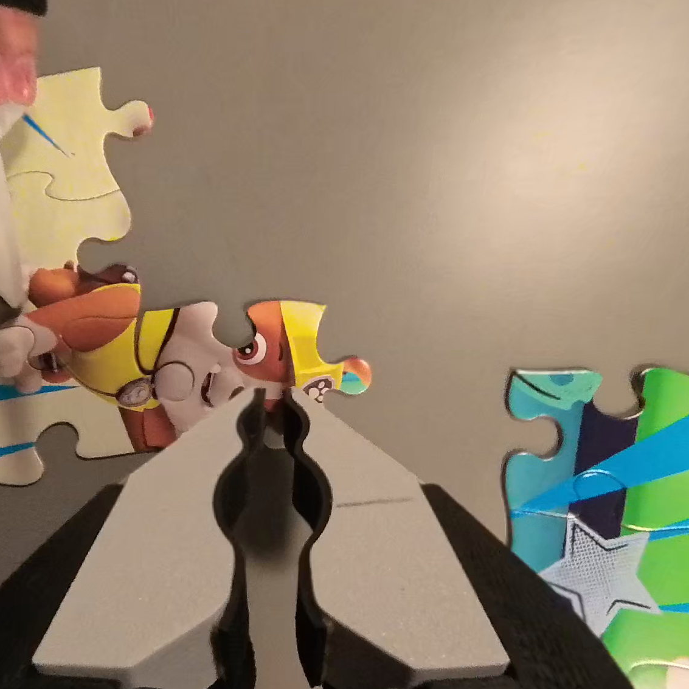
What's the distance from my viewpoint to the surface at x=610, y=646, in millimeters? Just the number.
146
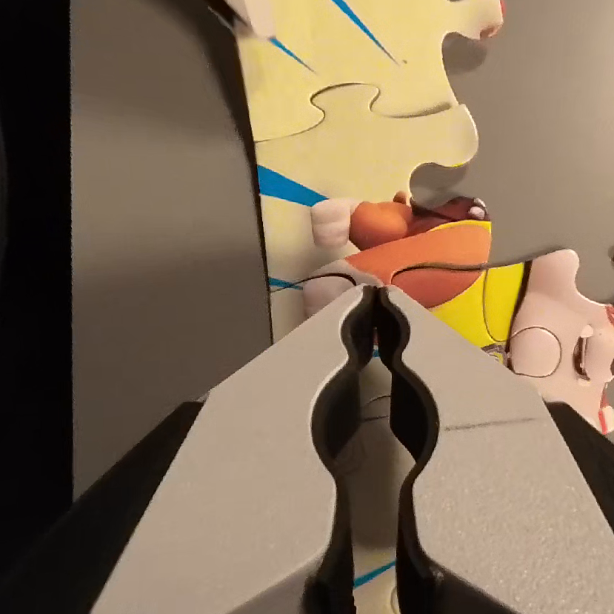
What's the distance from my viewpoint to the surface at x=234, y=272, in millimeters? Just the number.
169
